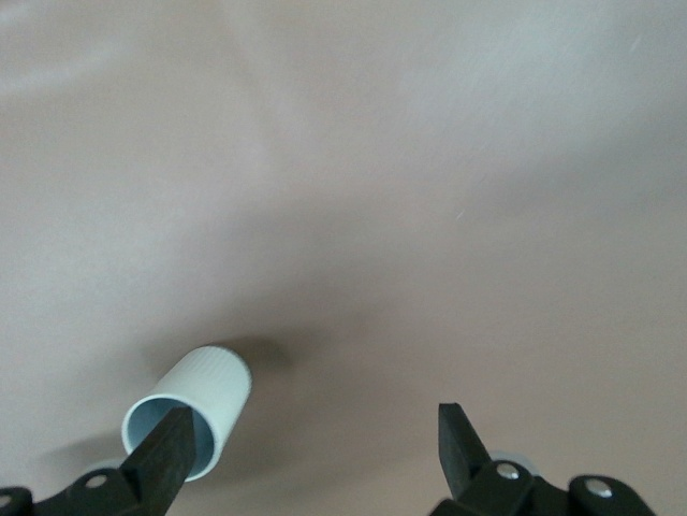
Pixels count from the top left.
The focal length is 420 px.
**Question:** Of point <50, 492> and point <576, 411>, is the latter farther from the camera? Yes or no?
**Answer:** No.

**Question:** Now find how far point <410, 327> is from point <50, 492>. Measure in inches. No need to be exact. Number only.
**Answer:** 18

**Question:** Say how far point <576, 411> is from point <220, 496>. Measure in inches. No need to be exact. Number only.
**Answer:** 15

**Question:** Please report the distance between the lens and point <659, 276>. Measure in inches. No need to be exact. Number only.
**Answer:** 14

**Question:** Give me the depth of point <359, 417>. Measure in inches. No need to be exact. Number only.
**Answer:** 17

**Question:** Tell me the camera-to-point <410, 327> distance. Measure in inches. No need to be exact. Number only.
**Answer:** 16

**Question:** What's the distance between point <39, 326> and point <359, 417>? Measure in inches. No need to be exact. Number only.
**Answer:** 14

